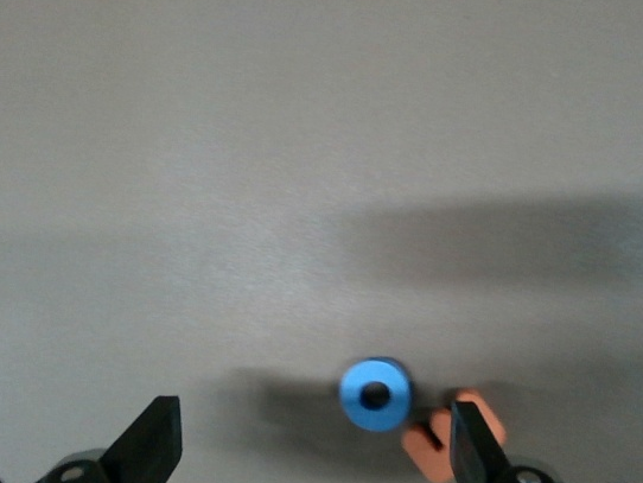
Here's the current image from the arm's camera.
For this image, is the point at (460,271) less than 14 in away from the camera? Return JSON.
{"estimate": true}
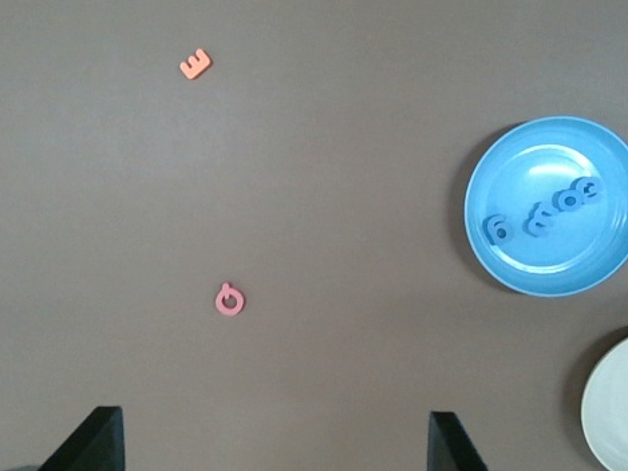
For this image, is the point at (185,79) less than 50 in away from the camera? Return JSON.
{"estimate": true}
